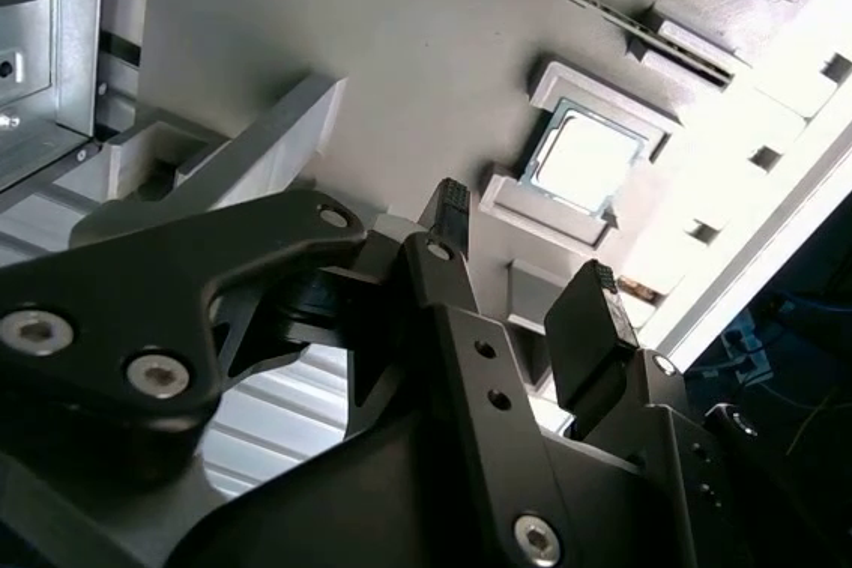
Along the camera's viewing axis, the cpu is 23 centimetres out.
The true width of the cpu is 4 centimetres.
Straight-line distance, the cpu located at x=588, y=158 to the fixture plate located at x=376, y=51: 9 centimetres.
